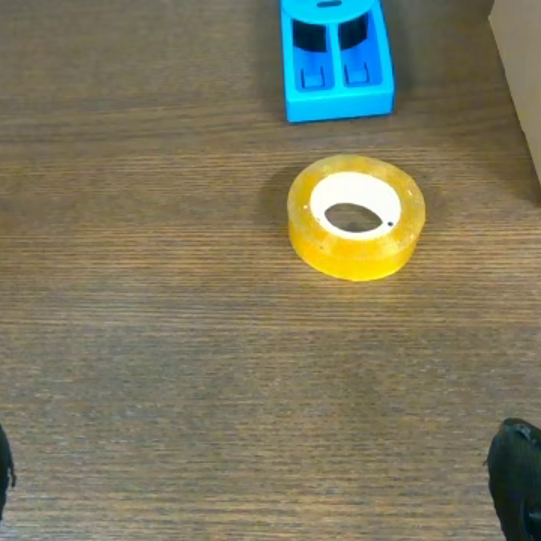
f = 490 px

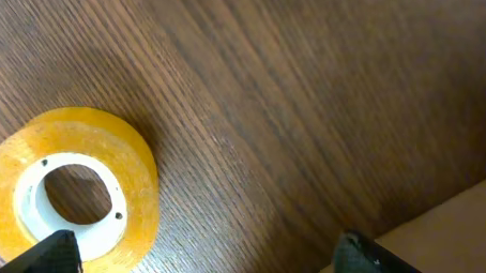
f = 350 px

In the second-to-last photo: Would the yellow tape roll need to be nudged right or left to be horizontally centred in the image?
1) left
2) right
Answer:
1) left
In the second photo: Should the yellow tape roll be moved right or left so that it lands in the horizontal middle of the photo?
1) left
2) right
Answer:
2) right
